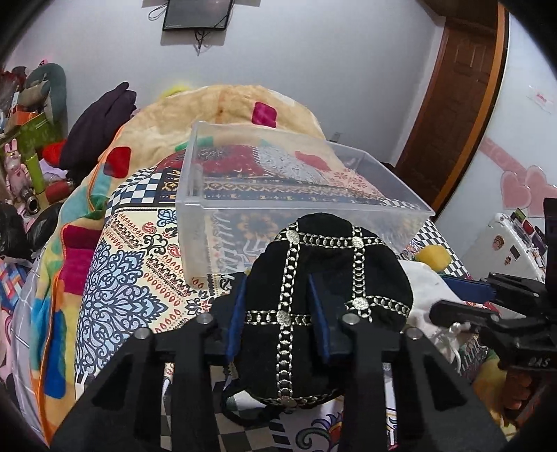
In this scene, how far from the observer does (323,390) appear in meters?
0.073

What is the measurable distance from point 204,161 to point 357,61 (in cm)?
169.9

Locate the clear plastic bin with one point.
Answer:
(243, 212)

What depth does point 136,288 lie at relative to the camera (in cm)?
13.1

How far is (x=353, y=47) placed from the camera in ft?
3.712

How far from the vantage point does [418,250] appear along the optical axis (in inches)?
10.48

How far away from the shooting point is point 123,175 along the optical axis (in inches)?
16.30

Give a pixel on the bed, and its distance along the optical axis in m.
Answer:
(132, 278), 0.135 m

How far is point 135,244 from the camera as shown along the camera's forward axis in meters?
0.159

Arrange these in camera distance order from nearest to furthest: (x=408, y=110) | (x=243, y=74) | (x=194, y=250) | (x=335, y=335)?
(x=335, y=335) → (x=194, y=250) → (x=243, y=74) → (x=408, y=110)

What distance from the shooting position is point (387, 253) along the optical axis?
0.389 ft

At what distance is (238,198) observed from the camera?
0.244 metres

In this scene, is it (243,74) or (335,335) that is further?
(243,74)

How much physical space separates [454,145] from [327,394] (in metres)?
2.081

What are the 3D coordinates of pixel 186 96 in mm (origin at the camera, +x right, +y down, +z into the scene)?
(-297, -410, 549)

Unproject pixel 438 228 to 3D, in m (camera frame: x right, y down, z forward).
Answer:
(1.004, 0.026, 1.074)

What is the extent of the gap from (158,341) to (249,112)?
0.664 metres

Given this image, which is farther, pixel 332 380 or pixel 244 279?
pixel 244 279

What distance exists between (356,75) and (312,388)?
1871mm
